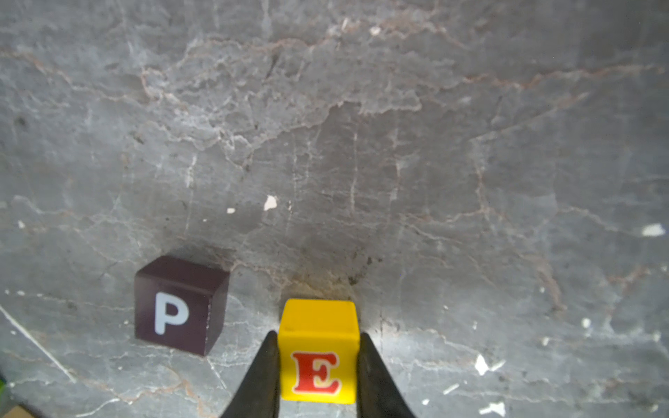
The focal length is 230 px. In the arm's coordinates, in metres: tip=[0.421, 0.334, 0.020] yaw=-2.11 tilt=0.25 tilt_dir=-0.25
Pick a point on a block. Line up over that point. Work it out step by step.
Block: pixel (319, 331)
Going straight down, the gripper lands at: (323, 342)
Gap right in the image: about -0.001 m
Gap up in the image: about 0.012 m
Image right, in the arm's axes = (cos(yaw), sin(yaw)) = (cos(-2.11), sin(-2.11)) = (-0.513, -0.858)
Image up, in the arm's axes = (-sin(yaw), cos(yaw)) = (0.858, -0.513)
Move = gap right * image right + gap up * image up = -0.001 * (-0.513, -0.858) + 0.012 * (0.858, -0.513) = (0.011, -0.005) m
Target = tip + move = (0.421, 0.334) + (0.011, -0.005) = (0.432, 0.329) m
Length of the move = sqrt(0.011^2 + (-0.005)^2) = 0.012 m
Lined up before moving (within 0.02 m)? 0.012 < 0.02, so yes
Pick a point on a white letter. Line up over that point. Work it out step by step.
White letter: pixel (163, 298)
Going straight down, the gripper lands at: (323, 342)
Gap right in the image: about -0.059 m
Gap up in the image: about 0.019 m
Image right, in the arm's axes = (cos(yaw), sin(yaw)) = (cos(-2.11), sin(-2.11)) = (-0.513, -0.858)
Image up, in the arm's axes = (-sin(yaw), cos(yaw)) = (0.858, -0.513)
Move = gap right * image right + gap up * image up = -0.059 * (-0.513, -0.858) + 0.019 * (0.858, -0.513) = (0.047, 0.041) m
Target = tip + move = (0.421, 0.334) + (0.047, 0.041) = (0.468, 0.375) m
Length of the move = sqrt(0.047^2 + 0.041^2) = 0.062 m
Lined up before moving (within 0.02 m)? 0.062 >= 0.02, so no
